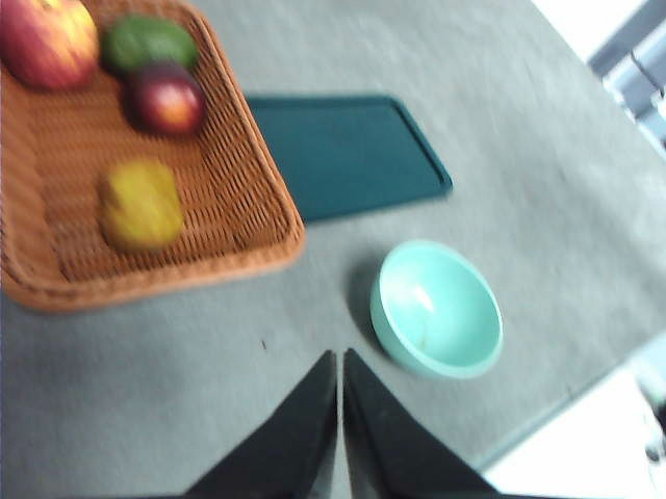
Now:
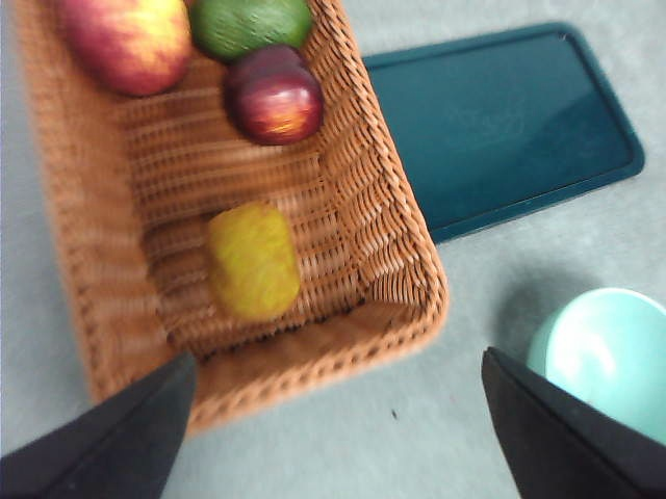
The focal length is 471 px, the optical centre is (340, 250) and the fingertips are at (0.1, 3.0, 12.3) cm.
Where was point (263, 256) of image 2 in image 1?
[152, 189]
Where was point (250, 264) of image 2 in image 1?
[141, 194]
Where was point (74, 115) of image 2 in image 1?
out of view
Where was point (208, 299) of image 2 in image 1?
[98, 241]
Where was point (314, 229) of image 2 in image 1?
[196, 199]
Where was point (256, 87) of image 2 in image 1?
[150, 84]
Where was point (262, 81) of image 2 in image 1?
[156, 79]
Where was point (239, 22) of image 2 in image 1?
[139, 44]
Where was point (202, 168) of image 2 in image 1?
[99, 146]
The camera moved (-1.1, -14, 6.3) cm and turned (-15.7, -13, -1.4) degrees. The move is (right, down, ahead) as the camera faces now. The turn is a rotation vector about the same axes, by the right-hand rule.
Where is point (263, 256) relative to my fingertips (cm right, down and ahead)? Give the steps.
Same point in image 1: (152, 189)
Lens distortion: small
Without the rotation = (152, 189) rotated by (15.7, 13, 1.4) degrees = (262, 54)
Disparity in y = 54 - 256 = -202 px
Pixels from centre = 54 - 250 = -196 px
Depth = (focal length * move down - pixels from centre * move ahead) / disparity = (471 * (-14) - (-196) * 6.3) / (-202) = (-6594 - (-1234.8)) / (-202) = -5359.2 / (-202) = 26.5 cm
Right of the camera = (x - centre x) * depth / focal length = (263 - 340) * 26.5 / 471 = -4.3 cm
Down from the camera = (y - centre y) * depth / focal length = (256 - 250) * 26.5 / 471 = 0.3 cm
Offset = (right, down, depth) - fingertips = (-4.3, 0.3, 26.5) - (0.1, 3.0, 12.3) = (-4.4, -2.7, 14.2) cm
Between the fingers? no
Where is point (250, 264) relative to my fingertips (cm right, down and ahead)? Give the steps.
Same point in image 1: (141, 194)
Lens distortion: small
Without the rotation = (141, 194) rotated by (15.7, 13, 1.4) degrees = (252, 60)
Disparity in y = 60 - 264 = -204 px
Pixels from centre = 60 - 250 = -190 px
Depth = (focal length * move down - pixels from centre * move ahead) / disparity = (471 * (-14) - (-190) * 6.3) / (-204) = (-6594 - (-1197)) / (-204) = -5397 / (-204) = 26.5 cm
Right of the camera = (x - centre x) * depth / focal length = (250 - 340) * 26.5 / 471 = -5.1 cm
Down from the camera = (y - centre y) * depth / focal length = (264 - 250) * 26.5 / 471 = 0.8 cm
Offset = (right, down, depth) - fingertips = (-5.1, 0.8, 26.5) - (0.1, 3.0, 12.3) = (-5.2, -2.2, 14.2) cm
Between the fingers? no
